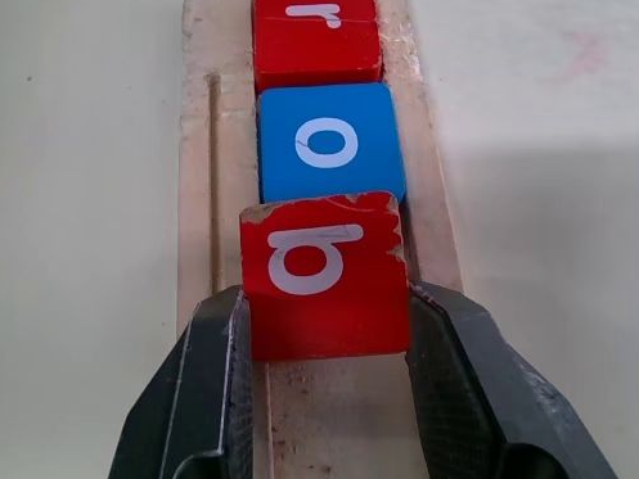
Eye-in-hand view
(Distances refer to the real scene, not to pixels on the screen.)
Query: Say how far pixel (527,411) is from pixel (450,138). No need to be exact.
Result: Straight line: 8 cm.
Query: Tell me the distance from the camera to pixel (576,82). No need to be exact.
Result: Its depth is about 13 cm.
Query: What is the Euclidean distance between pixel (530,185) and pixel (576,82)? No need to be exact.
Result: Just about 3 cm.
